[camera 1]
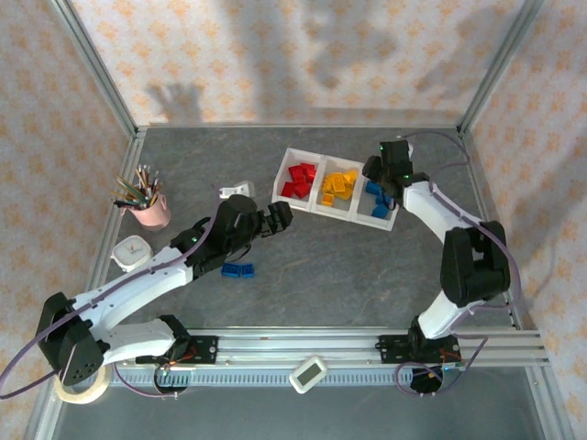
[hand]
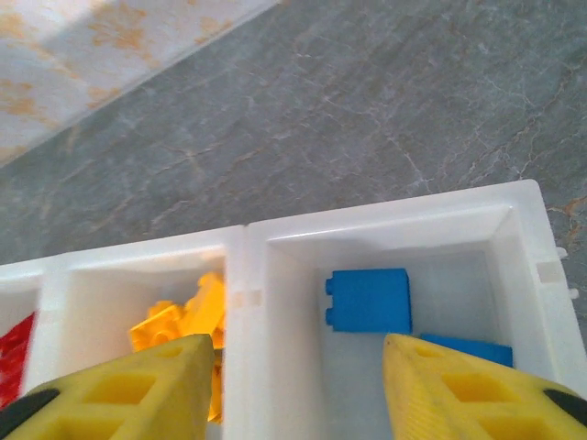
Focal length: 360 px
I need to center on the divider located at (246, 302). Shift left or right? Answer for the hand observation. Left, as far as I can tell.
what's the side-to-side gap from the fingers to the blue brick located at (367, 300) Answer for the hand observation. Roughly 0.035 meters to the right for the blue brick located at (367, 300).
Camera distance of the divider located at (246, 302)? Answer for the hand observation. Its depth is about 0.155 meters.
